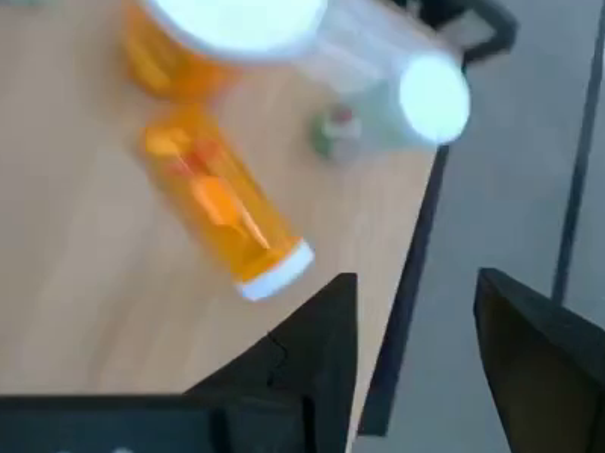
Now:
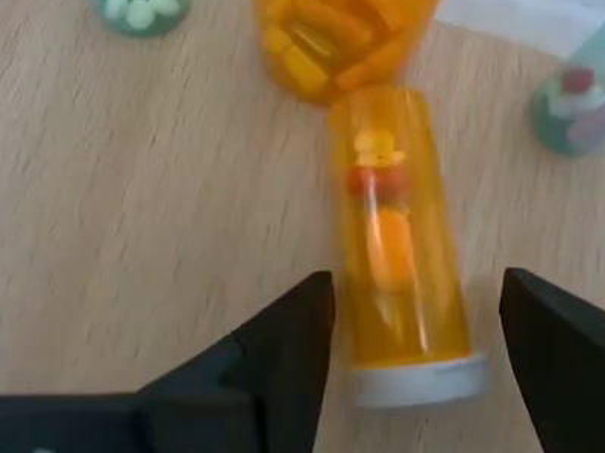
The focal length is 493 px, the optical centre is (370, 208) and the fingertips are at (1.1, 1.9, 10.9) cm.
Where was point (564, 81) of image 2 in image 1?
[333, 114]
